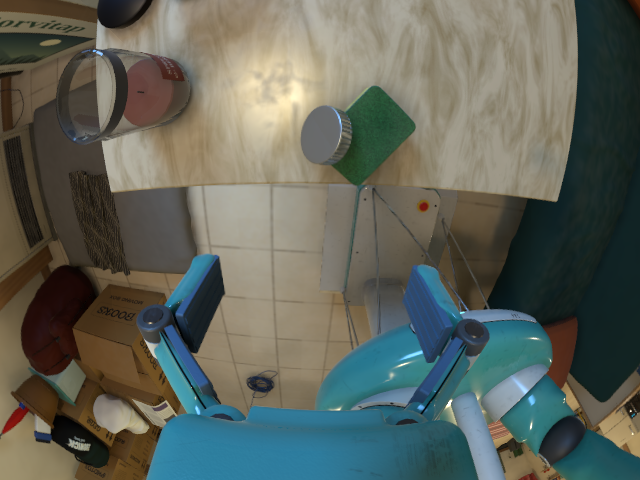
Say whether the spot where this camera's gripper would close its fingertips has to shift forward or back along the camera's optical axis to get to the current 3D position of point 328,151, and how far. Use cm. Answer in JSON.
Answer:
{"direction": "forward", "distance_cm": 11.2}

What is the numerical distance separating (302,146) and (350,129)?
0.195 feet

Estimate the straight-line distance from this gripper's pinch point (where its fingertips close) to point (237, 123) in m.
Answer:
0.228

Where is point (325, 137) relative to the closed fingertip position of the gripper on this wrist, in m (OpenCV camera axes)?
(0.008, -0.119, 0.113)

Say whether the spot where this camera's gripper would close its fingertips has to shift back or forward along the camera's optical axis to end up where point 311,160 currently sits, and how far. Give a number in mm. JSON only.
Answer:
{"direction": "forward", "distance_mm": 131}

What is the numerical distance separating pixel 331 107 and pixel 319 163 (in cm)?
5.7

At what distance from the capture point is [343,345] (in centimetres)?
153.1

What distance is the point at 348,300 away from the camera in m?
1.074

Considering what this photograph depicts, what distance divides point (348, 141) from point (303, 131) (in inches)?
2.25

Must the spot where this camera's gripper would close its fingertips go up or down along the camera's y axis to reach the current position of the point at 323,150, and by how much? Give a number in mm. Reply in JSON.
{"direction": "up", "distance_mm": 107}

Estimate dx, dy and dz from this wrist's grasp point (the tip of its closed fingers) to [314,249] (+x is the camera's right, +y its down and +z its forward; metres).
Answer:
(-0.023, 0.023, 1.077)

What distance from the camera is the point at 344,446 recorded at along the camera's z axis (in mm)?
42

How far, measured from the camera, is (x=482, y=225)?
1154mm

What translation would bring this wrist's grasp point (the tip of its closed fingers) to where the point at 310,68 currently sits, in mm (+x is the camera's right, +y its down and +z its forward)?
(-8, -205, 114)

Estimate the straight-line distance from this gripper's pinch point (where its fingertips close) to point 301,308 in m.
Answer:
1.297

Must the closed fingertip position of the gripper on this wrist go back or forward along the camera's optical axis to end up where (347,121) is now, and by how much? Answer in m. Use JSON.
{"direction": "forward", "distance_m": 0.104}

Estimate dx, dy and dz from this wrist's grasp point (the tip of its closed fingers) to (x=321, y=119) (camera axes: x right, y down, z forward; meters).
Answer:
(0.004, -0.140, 0.114)

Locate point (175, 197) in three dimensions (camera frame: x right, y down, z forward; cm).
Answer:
(-59.8, -17.6, 99.5)

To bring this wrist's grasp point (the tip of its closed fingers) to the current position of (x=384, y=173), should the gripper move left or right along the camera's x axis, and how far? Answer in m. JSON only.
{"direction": "right", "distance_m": 0.079}

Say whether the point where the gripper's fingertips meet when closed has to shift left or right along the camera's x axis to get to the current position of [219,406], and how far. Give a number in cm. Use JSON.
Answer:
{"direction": "left", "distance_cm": 2.5}
